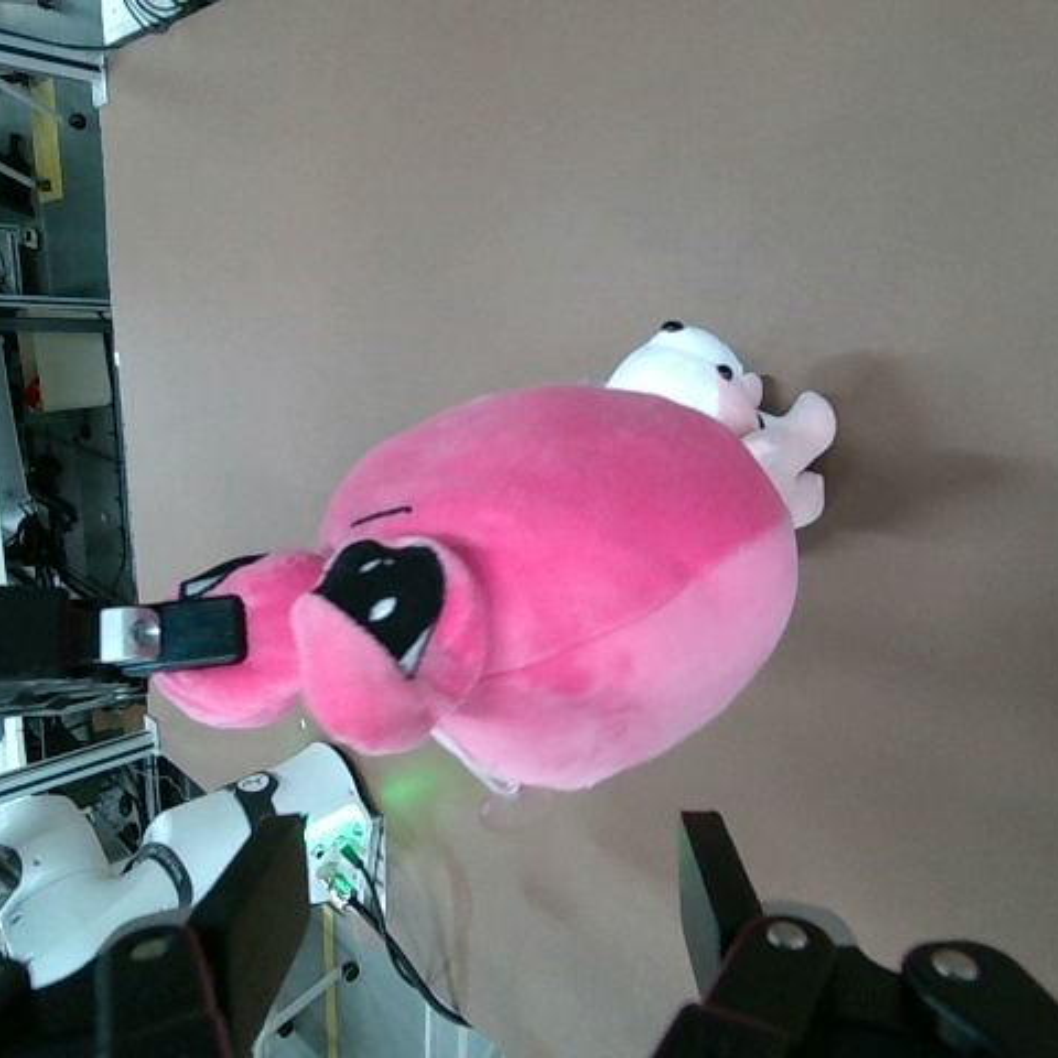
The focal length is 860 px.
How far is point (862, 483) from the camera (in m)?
0.58
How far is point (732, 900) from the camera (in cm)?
12.2
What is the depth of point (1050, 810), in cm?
53.1
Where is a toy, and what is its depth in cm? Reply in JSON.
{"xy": [549, 583], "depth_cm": 23.2}
